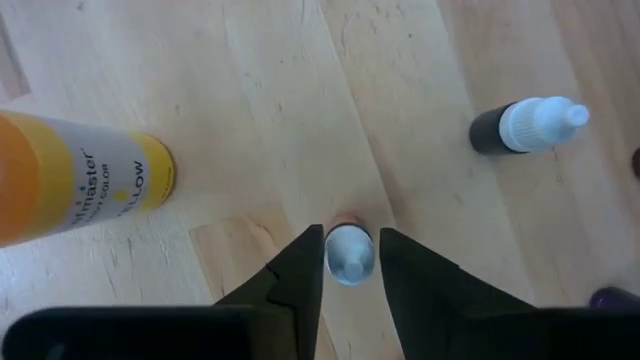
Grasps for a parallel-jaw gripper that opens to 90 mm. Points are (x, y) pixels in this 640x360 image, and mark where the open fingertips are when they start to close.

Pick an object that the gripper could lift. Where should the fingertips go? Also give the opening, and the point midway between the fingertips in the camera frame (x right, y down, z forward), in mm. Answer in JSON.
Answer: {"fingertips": [[470, 175], [545, 84]], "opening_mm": 43, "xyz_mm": [68, -19, 117]}

